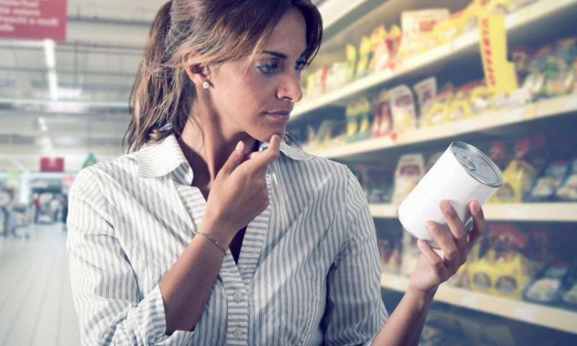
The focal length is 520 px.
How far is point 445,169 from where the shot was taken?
84 cm

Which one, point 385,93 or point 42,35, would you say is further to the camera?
point 42,35

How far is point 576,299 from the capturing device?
176cm

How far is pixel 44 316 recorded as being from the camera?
4.51 meters

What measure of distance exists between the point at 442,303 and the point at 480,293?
0.50 meters

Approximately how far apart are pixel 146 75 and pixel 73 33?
26.4ft

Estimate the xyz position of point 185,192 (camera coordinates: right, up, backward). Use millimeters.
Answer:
(-208, -38, -1035)

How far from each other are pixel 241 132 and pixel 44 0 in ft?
15.5

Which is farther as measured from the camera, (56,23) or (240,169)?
(56,23)

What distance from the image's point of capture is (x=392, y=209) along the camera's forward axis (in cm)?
242

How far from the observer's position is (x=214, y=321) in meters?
0.94

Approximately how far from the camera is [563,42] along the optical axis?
1.88 metres

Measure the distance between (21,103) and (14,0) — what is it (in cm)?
1027

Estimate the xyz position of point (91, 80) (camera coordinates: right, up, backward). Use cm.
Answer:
(-552, 259, -1414)

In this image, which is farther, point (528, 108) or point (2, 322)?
point (2, 322)

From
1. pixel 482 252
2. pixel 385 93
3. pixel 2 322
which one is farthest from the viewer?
pixel 2 322

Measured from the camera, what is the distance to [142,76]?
1166 mm

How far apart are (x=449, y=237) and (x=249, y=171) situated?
336mm

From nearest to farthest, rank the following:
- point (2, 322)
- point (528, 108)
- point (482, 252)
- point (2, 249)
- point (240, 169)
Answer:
point (240, 169), point (528, 108), point (482, 252), point (2, 322), point (2, 249)

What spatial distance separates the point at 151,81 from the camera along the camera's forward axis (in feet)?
3.80

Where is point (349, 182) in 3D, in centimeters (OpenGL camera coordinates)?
(13, -2, -116)

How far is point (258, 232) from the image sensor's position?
1013 mm

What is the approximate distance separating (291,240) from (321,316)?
17 cm
